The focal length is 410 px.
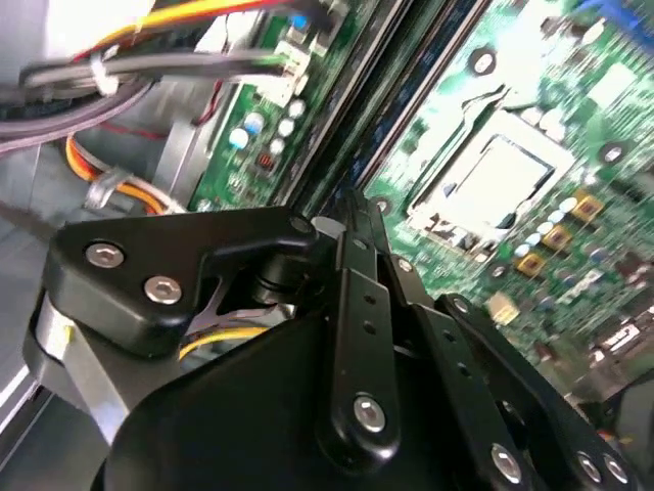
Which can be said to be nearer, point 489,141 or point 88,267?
point 88,267

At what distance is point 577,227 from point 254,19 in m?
0.18

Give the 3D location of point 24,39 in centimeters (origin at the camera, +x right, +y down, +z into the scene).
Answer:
(-13.5, -9.1, 17.9)

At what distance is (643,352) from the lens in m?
0.22

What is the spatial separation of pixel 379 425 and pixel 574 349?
222 millimetres

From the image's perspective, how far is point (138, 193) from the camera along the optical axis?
17.3 centimetres

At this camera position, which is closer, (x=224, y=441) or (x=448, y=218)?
(x=224, y=441)

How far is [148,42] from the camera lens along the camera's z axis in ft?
0.38

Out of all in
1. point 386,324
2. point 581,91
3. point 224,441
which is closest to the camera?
point 224,441

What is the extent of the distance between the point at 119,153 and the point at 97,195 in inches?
1.83

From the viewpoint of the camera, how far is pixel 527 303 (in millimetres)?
226

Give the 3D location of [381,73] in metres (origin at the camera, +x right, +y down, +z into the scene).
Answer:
(0.022, -0.067, 0.161)

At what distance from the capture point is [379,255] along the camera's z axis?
133 millimetres

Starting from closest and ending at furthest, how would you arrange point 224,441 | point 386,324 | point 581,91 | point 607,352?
point 224,441 < point 386,324 < point 581,91 < point 607,352

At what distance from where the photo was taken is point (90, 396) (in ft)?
0.23

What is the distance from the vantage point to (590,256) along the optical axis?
207mm

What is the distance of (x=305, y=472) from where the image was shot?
0.06m

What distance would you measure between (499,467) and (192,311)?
0.06m

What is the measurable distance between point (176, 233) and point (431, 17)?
0.12m

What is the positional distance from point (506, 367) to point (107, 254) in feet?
0.32

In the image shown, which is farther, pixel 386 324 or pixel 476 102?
pixel 476 102

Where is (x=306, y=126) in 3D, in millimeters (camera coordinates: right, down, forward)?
(-8, -48, 169)

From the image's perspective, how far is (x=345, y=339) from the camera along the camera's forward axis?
7.8 cm
